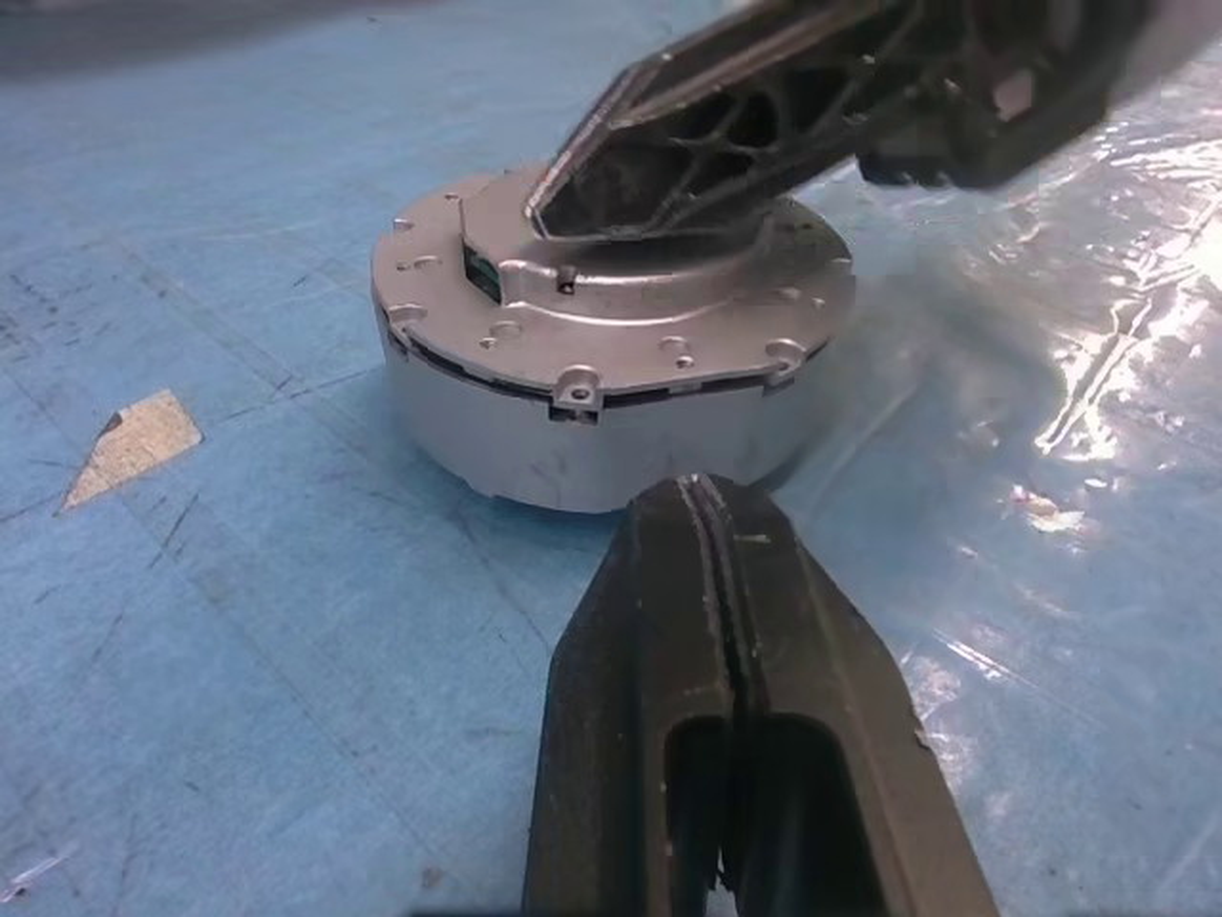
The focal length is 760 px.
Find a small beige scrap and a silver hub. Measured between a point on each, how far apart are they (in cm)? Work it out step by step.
Small beige scrap: at (149, 430), depth ≈ 16.7 cm
Silver hub: at (569, 377), depth ≈ 12.0 cm
Gap in the image plane ≈ 9.7 cm
Depth gap = 16.7 − 12.0 = 4.7 cm
Total distance = √(gap in the image plane² + depth gap²) = √(9.7² + 4.7²) = 10.8 cm
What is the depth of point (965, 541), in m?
0.145
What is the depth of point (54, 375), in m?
0.181
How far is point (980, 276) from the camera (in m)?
0.222
